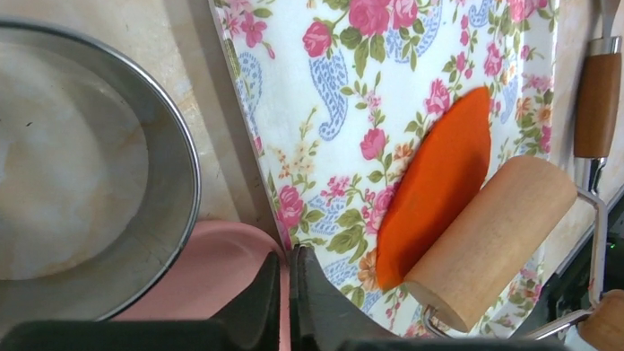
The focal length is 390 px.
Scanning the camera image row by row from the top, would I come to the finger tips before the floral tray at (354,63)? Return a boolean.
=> False.
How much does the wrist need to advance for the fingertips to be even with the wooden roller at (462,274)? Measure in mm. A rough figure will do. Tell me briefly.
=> Still 13mm.
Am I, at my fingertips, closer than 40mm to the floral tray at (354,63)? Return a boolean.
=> False
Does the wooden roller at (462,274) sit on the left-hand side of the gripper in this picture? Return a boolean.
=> False
